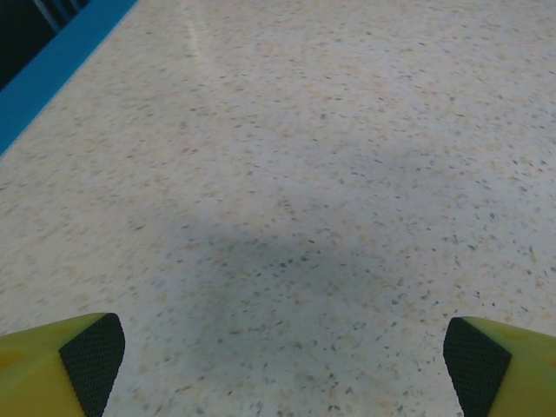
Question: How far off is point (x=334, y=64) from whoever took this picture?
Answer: I'd estimate 0.274 meters.

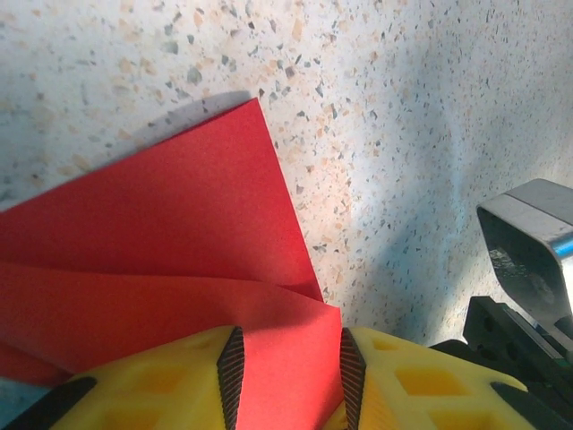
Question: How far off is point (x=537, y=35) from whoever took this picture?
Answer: I'd estimate 0.239 meters.

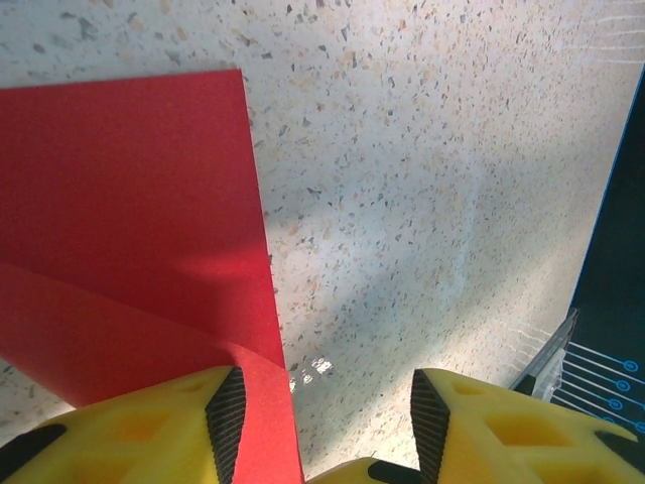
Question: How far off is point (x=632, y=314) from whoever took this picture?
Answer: I'd estimate 0.568 meters.

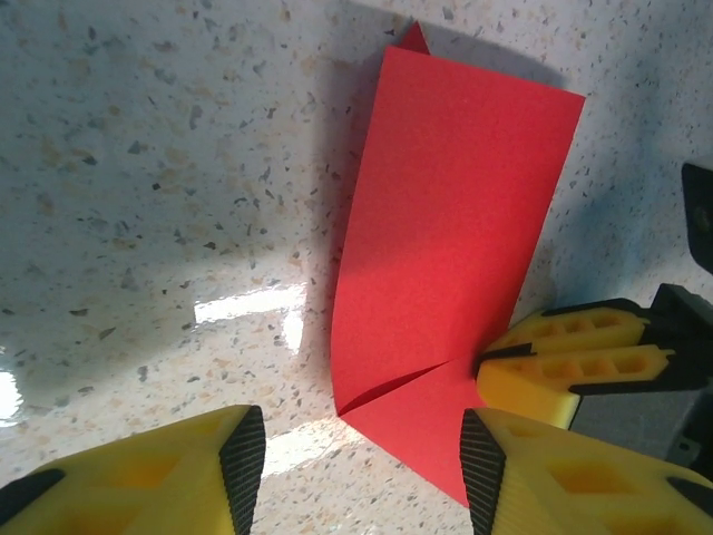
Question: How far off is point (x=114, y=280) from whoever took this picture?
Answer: I'd estimate 0.095 meters.

